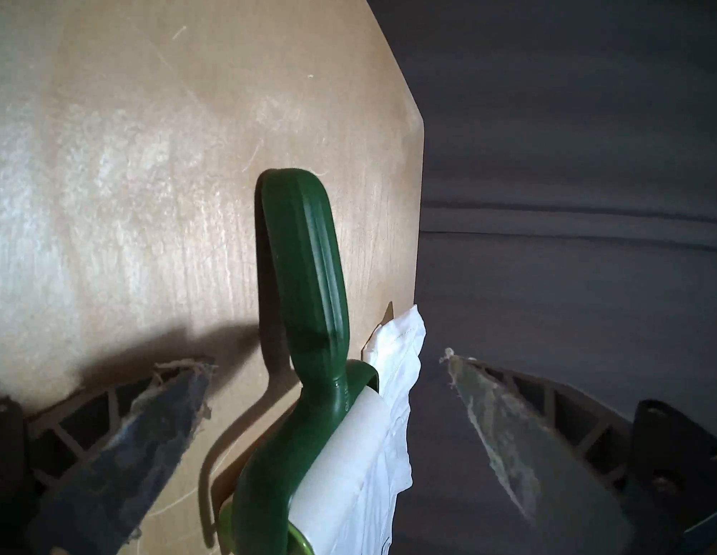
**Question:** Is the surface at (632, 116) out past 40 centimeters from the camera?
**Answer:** Yes

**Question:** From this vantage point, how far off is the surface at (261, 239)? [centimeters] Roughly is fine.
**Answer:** Along the camera's viewing axis, the surface at (261, 239) is 14 centimeters out.

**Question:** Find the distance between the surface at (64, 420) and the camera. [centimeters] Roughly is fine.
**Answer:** The camera sees the surface at (64, 420) at a depth of 6 centimeters.

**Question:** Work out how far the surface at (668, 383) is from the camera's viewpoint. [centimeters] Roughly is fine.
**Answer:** From where the picture was taken, the surface at (668, 383) is about 87 centimeters away.

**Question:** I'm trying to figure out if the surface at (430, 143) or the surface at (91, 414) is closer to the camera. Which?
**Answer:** Comparing the surface at (430, 143) with the surface at (91, 414), the nearer to the camera is the surface at (91, 414).

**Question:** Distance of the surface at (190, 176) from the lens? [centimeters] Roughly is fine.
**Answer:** From the lens, the surface at (190, 176) is about 10 centimeters away.

